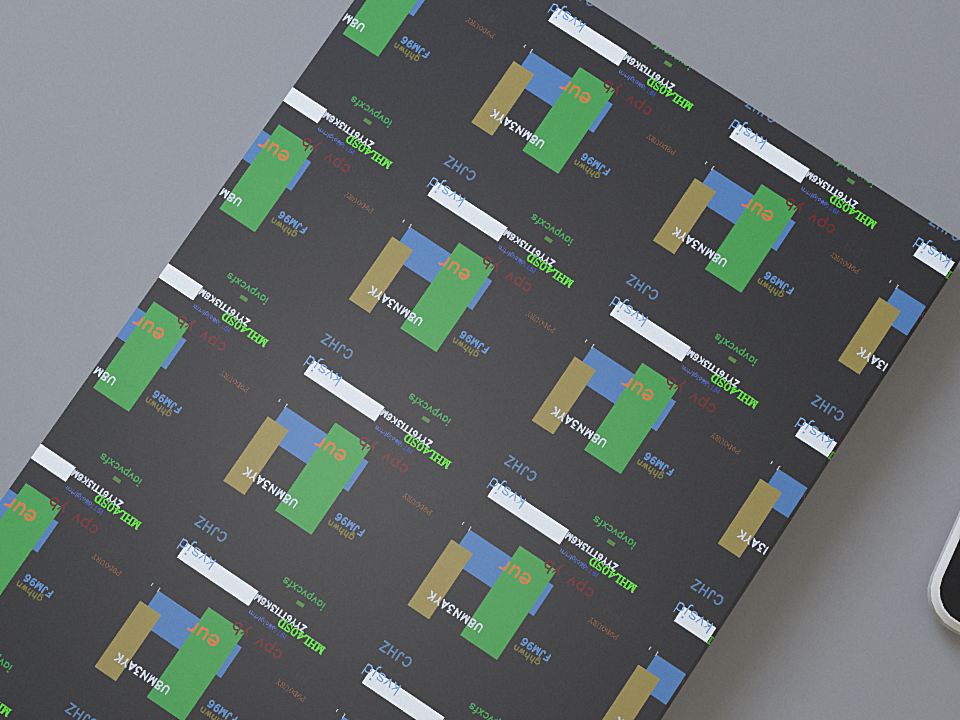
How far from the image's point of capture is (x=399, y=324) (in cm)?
63.9

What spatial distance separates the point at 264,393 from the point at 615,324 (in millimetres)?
90

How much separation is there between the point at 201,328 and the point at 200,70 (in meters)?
0.07

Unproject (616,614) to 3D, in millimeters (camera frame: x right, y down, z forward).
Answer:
(34, 63, 627)

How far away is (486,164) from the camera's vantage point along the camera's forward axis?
2.120 feet

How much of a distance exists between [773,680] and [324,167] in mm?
174

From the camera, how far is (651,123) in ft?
2.13

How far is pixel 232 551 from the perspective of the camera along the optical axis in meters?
0.63

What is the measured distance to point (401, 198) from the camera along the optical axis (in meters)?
0.65

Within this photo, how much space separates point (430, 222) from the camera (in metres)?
0.64

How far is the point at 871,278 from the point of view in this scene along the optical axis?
2.103 ft

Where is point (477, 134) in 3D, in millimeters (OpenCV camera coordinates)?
(-1, -58, 648)

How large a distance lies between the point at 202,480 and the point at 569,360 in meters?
0.10

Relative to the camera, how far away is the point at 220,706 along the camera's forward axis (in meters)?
0.62

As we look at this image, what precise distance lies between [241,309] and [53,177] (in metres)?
0.07

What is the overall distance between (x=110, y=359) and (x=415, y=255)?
8.1 centimetres

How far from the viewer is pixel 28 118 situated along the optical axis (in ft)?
2.19

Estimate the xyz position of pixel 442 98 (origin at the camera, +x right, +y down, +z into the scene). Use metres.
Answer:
(-0.010, -0.067, 0.649)
